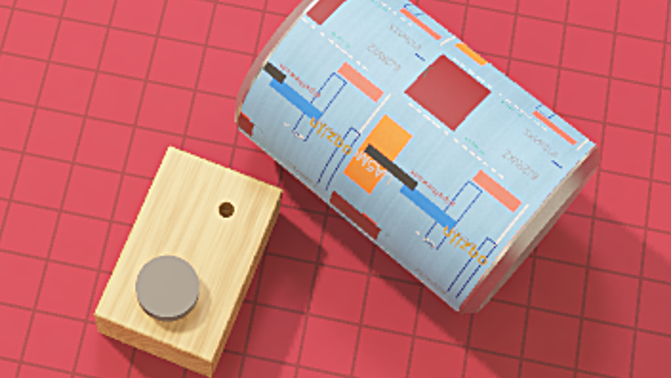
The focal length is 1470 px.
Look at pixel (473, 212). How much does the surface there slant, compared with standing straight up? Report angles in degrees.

58

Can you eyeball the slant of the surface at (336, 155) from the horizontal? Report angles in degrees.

56

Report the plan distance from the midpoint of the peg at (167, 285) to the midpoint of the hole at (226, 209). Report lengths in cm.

3.6

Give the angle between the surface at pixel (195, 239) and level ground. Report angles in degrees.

0

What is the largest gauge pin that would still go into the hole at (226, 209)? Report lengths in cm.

0.6

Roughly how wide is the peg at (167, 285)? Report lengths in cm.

2.2

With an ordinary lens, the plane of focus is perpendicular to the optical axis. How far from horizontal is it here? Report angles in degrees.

20

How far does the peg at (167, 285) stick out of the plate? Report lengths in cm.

0.6

